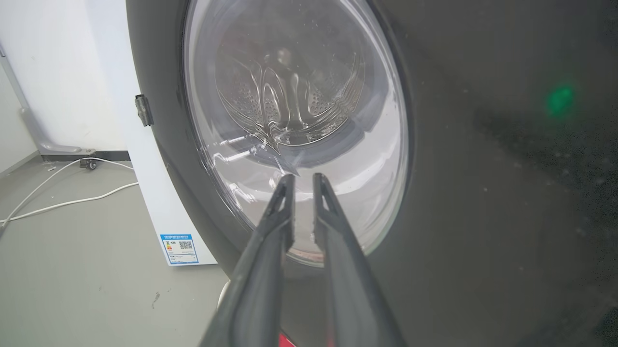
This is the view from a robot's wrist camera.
Q: How far into the scene is pixel (x=155, y=260), counting from the camera (centimeters)?
A: 64.8
Q: How far into the scene is pixel (x=102, y=203), counting from the camera (centimeters)?
A: 82.4
Q: How far into the scene is pixel (x=50, y=130), counting from the camera (centimeters)?
A: 92.8
Q: How far into the scene is pixel (x=129, y=192), counting from the camera (centimeters)?
A: 88.7
Q: How far into the scene is pixel (x=124, y=224), counting from the camera (centimeters)?
A: 75.1
Q: How far into the scene is pixel (x=206, y=278), counting from the camera (centimeters)?
A: 61.4
Q: Length of the straight line joining pixel (x=129, y=192) and pixel (x=50, y=130) (centimeters)?
A: 45.9
